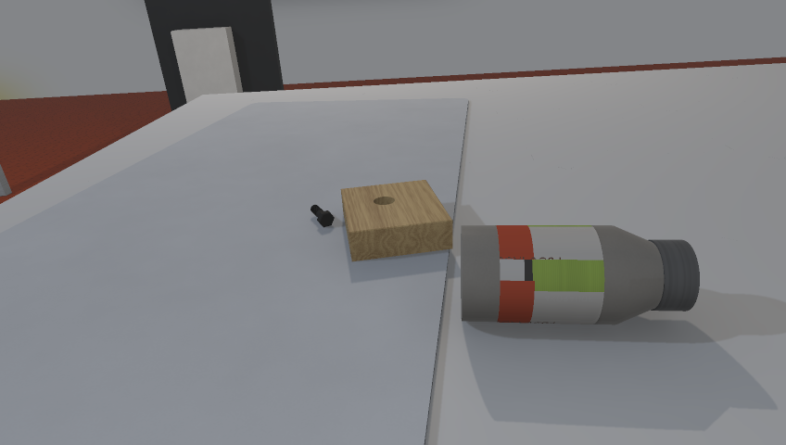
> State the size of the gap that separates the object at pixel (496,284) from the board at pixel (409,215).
3.5 cm
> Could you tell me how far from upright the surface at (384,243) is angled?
0 deg
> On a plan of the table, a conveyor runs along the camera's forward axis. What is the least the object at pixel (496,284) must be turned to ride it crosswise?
6 deg
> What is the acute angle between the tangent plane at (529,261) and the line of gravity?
44 deg
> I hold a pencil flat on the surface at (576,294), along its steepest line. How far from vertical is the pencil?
9 deg
